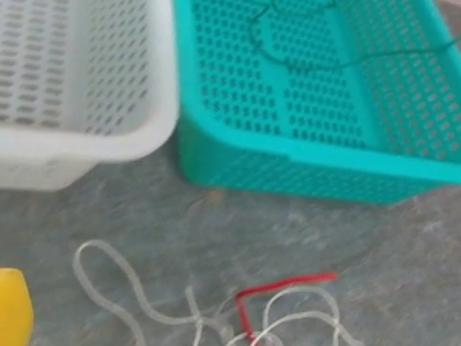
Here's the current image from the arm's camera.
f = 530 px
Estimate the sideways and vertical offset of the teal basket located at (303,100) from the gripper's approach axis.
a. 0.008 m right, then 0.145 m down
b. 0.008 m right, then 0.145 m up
a. 0.008 m right, then 0.145 m down

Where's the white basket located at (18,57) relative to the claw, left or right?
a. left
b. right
a. left

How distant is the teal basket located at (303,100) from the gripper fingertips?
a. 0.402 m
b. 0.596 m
a. 0.402 m

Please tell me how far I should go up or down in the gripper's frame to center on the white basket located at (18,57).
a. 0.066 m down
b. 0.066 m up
a. 0.066 m down

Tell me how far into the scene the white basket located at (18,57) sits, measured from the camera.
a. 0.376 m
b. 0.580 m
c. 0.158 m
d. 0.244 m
a. 0.376 m

